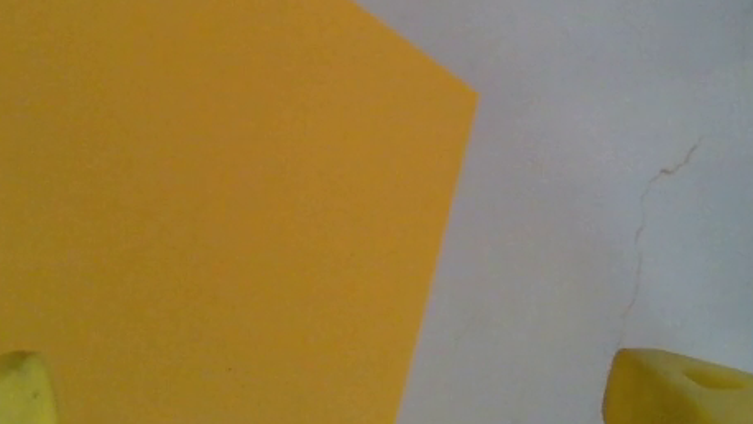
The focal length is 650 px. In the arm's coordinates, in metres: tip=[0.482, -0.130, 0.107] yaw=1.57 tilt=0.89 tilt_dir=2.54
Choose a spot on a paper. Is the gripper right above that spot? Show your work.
Paper: pixel (104, 140)
Spot straight below the gripper: (138, 352)
Gap right in the picture ≈ -0.013 m
Gap up in the picture ≈ 0.053 m
Picture right, in the arm's axes = (cos(yaw), sin(yaw)) = (cos(1.57), sin(1.57)) = (0.001, 1.000)
Picture up, in the arm's axes = (-sin(yaw), cos(yaw)) = (-1.000, 0.001)
Move = gap right × picture right + gap up × picture up = -0.013 × (0.001, 1.000) + 0.053 × (-1.000, 0.001) = (-0.053, -0.013) m
Goal = tip + move = (0.482, -0.130) + (-0.053, -0.013) = (0.429, -0.143) m
Distance to move = √((-0.053)² + (-0.013)²) = 0.055 m
Lined up (within 0.02 m)? 0.055 ≥ 0.02, so no
